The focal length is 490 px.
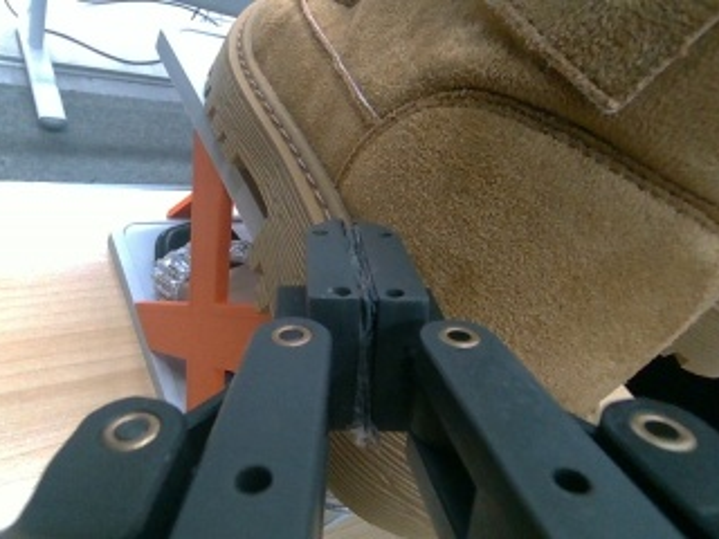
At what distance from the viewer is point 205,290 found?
232 mm

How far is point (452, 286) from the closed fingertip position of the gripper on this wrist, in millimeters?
39

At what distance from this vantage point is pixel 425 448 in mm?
81

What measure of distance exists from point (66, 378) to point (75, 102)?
54.32 inches

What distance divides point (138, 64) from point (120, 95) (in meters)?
0.232

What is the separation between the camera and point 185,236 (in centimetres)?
36.3

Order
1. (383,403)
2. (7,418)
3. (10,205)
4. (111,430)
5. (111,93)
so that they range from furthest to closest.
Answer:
(111,93)
(10,205)
(7,418)
(383,403)
(111,430)

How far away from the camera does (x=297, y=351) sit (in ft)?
0.237

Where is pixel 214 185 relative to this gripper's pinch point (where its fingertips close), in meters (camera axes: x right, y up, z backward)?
(-0.061, 0.034, -0.109)

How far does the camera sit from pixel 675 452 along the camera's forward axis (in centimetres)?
5.9

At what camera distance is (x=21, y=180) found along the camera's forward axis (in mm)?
1091

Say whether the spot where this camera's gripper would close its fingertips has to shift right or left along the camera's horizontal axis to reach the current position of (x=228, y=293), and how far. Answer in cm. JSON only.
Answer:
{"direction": "left", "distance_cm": 5.8}

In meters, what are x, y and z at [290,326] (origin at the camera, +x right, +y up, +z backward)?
(-0.011, -0.009, -0.078)

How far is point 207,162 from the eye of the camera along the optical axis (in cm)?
22.0

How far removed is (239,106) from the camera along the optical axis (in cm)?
18.9

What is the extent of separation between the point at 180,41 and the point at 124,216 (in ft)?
0.565

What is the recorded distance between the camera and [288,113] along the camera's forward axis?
177mm

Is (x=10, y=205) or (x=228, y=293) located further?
(x=10, y=205)

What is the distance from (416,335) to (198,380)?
0.193 m

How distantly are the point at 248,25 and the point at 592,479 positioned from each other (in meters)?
0.205

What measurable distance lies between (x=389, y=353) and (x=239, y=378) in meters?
0.031

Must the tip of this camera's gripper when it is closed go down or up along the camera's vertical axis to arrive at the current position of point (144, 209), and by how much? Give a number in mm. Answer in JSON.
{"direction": "up", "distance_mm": 44}

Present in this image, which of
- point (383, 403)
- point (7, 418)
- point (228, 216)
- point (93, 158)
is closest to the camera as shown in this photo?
point (383, 403)

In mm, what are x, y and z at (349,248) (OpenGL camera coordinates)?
(-2, 5, -107)

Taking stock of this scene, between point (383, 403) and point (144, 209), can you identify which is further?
point (144, 209)

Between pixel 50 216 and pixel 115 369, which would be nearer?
pixel 115 369

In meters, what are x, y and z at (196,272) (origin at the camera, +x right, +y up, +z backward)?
(-0.082, -0.002, -0.237)
